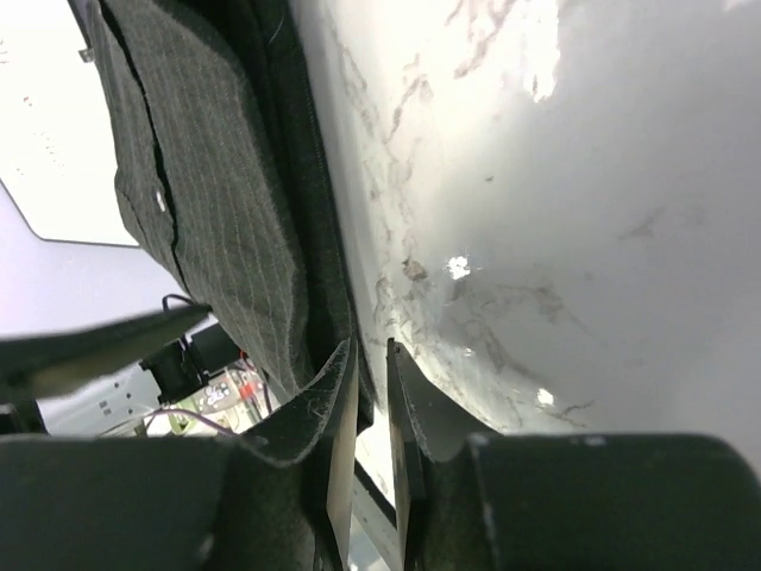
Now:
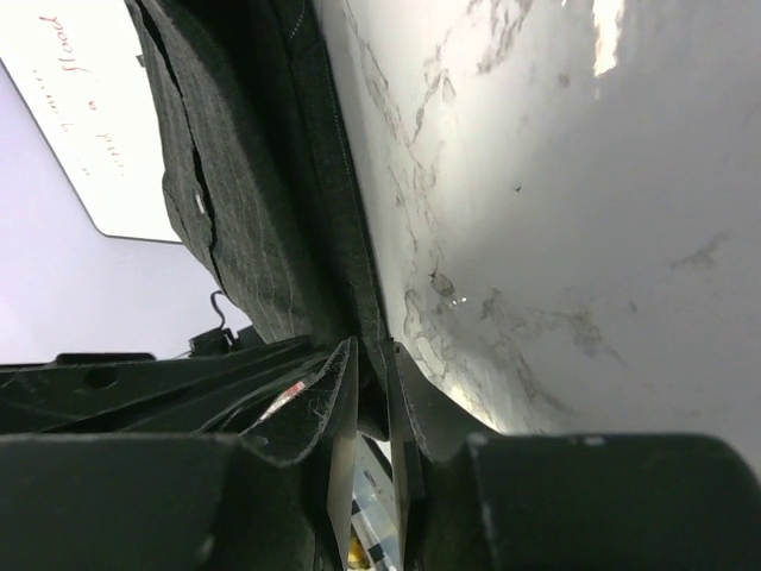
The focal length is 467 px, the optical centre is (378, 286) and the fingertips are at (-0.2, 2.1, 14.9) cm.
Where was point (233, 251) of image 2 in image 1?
[196, 249]
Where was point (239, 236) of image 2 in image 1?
[203, 233]
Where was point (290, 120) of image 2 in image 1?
[270, 118]
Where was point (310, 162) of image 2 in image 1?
[287, 159]
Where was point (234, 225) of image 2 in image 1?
[199, 222]
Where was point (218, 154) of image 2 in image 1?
[184, 149]
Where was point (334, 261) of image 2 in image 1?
[310, 255]
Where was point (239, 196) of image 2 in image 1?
[204, 193]
